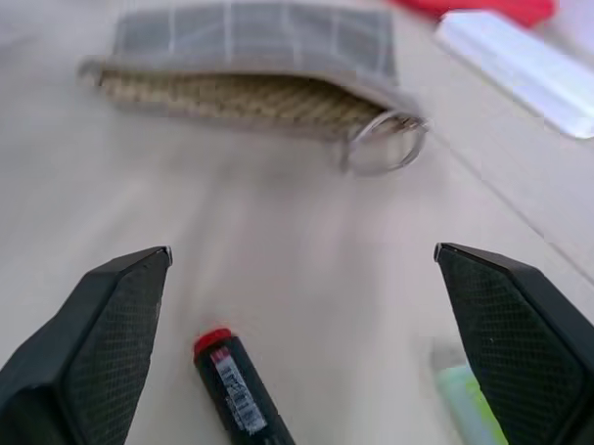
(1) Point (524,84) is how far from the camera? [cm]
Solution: 36.1
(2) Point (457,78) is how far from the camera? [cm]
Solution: 35.3
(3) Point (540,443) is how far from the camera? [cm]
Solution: 6.4
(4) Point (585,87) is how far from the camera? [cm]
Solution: 35.2
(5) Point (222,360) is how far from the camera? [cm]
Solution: 14.0
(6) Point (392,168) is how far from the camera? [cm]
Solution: 24.4
